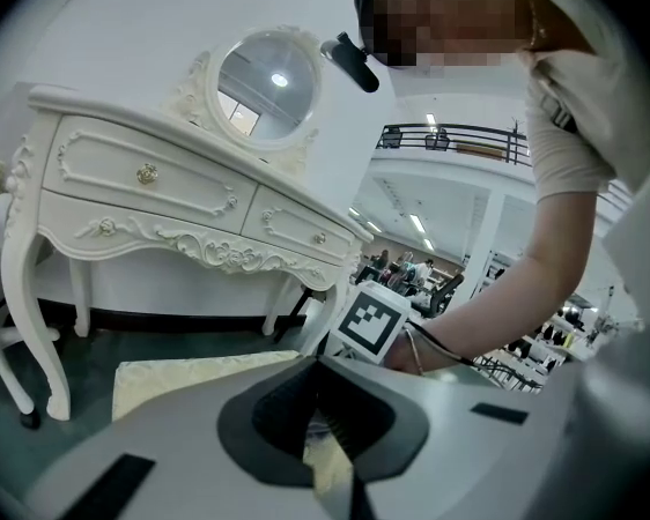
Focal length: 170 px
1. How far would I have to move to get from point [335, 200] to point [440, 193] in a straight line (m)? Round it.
~2.96 metres.
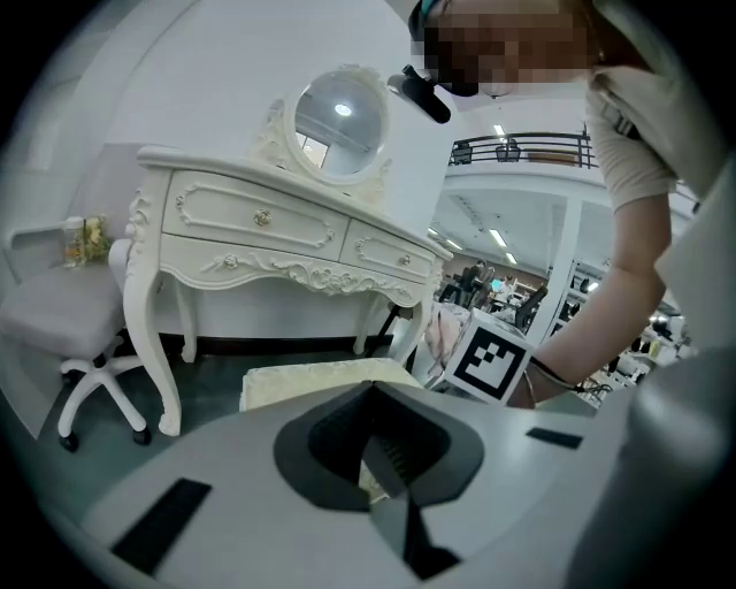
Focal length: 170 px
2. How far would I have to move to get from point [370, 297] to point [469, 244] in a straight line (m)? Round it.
~5.17 metres.
